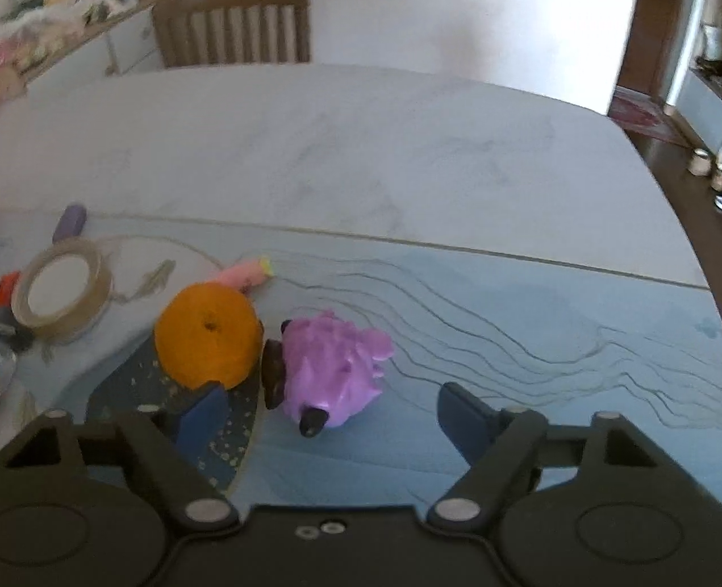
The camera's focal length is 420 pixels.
From where the camera is, is the pink cylinder seen at x=245, y=275 the more distant one compared to the spot at pixel x=70, y=549?
a. No b. Yes
b
From where the camera is, is the orange ball-shaped fruit seen at x=208, y=337 the more distant one compared to the spot at pixel x=155, y=440?
a. Yes b. No
a
From where the camera is, is the spot at pixel x=565, y=155 the more distant one compared to the purple plastic toy animal seen at x=338, y=366?
a. Yes b. No
a
